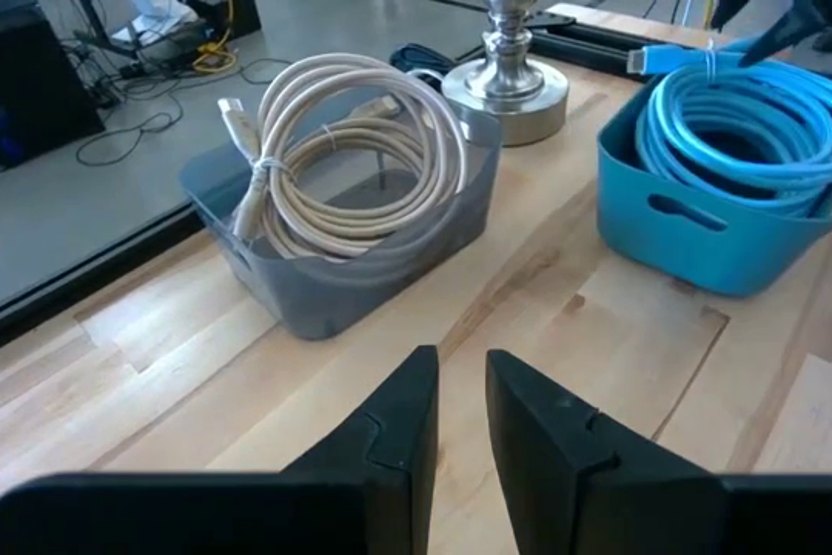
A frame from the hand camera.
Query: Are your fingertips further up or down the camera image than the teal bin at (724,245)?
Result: Down.
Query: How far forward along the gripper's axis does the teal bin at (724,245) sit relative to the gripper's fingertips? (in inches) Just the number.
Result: 7.6
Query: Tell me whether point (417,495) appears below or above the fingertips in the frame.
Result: Below.
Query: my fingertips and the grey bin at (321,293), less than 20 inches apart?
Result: Yes.
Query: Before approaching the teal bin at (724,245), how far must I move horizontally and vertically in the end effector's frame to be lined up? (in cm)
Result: right 17.5, down 2.6
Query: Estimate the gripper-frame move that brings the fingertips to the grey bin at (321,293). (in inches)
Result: left 2.6, down 2.0, forward 6.9
